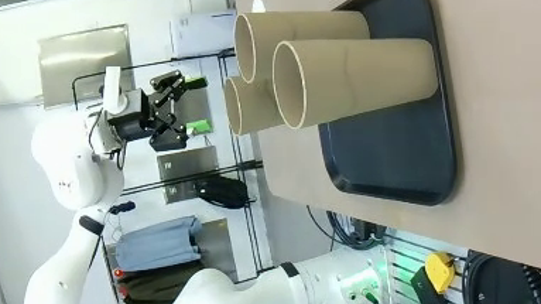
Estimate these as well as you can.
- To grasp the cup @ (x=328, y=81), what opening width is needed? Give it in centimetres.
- 7.0 centimetres
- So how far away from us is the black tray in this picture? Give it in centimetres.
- 64.5 centimetres
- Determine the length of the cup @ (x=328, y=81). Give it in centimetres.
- 16.9 centimetres
